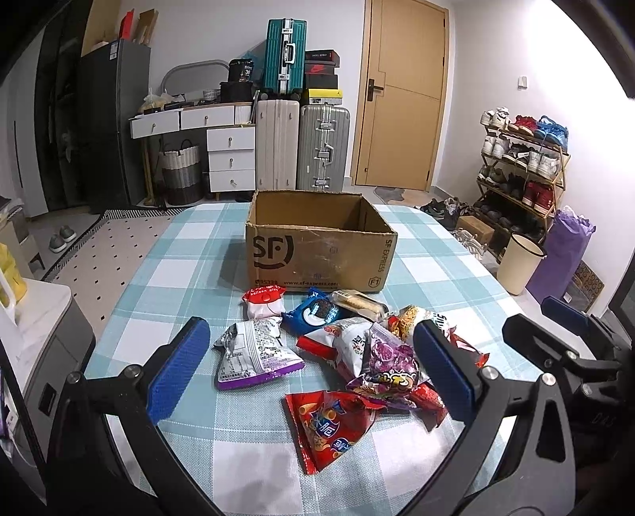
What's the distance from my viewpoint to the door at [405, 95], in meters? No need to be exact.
about 1.92 m
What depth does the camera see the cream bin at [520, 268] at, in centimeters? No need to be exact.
about 97 cm
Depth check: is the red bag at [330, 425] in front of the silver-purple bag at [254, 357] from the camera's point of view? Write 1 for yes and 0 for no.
1
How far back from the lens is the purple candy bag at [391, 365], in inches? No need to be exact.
about 8 in
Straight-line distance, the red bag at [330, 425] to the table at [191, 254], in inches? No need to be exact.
about 15 in
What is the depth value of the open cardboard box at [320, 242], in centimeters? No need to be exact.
about 31 cm
